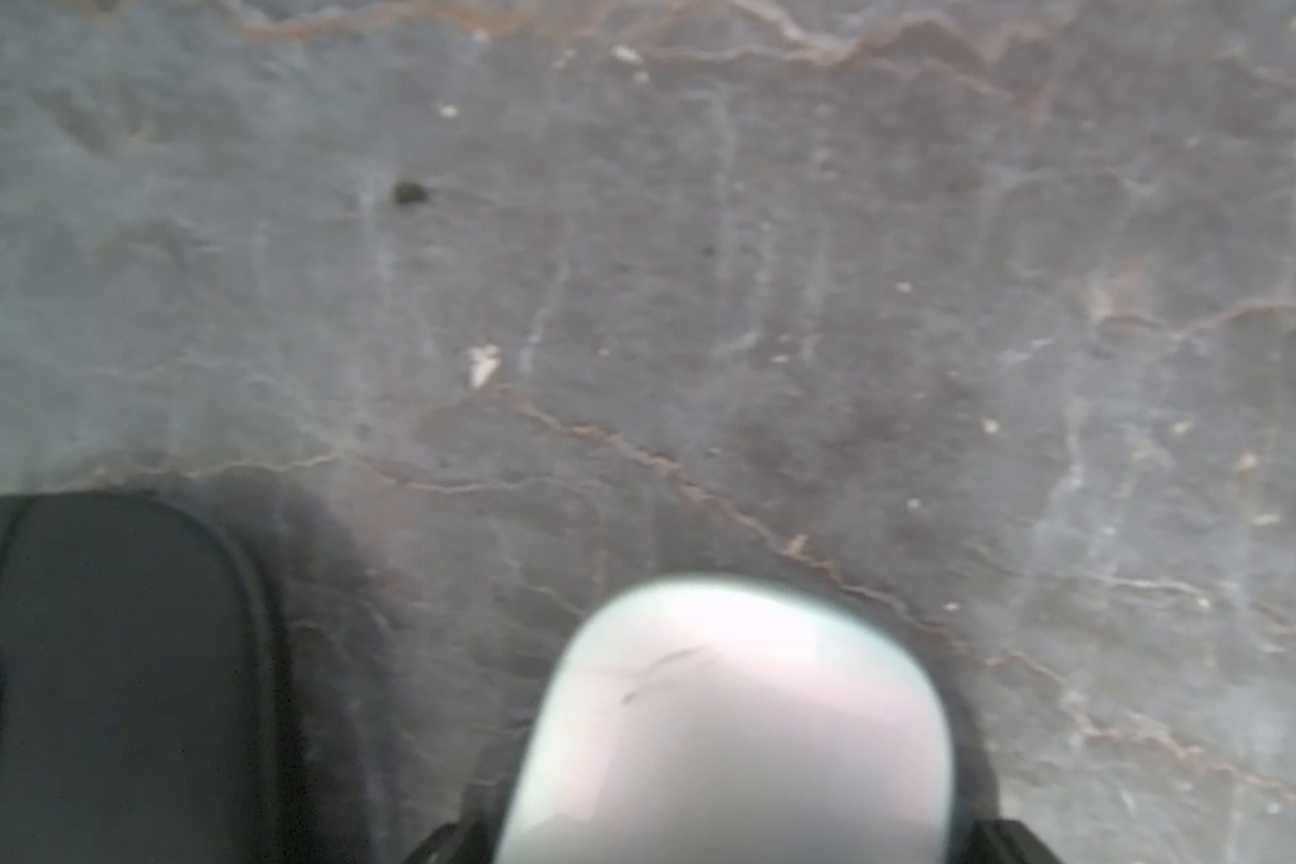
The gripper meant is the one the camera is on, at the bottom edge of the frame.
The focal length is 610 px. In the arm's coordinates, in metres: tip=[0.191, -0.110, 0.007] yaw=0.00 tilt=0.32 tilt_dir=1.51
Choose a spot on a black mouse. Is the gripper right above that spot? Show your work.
Black mouse: pixel (56, 762)
Where the gripper would land: (716, 862)
Offset right in the image ≈ -0.075 m
Offset up in the image ≈ 0.027 m
Image right, in the arm's axes = (cos(yaw), sin(yaw)) = (cos(0.00), sin(0.00)) = (1.000, 0.000)
Image up, in the arm's axes = (-sin(yaw), cos(yaw)) = (0.000, 1.000)
Move = offset right × image right + offset up × image up = -0.075 × (1.000, 0.000) + 0.027 × (0.000, 1.000) = (-0.075, 0.027) m
New position = tip + move = (0.191, -0.110) + (-0.075, 0.027) = (0.116, -0.083) m
Distance to move = √((-0.075)² + 0.027²) = 0.080 m
Lined up (within 0.02 m)? 0.080 ≥ 0.02, so no
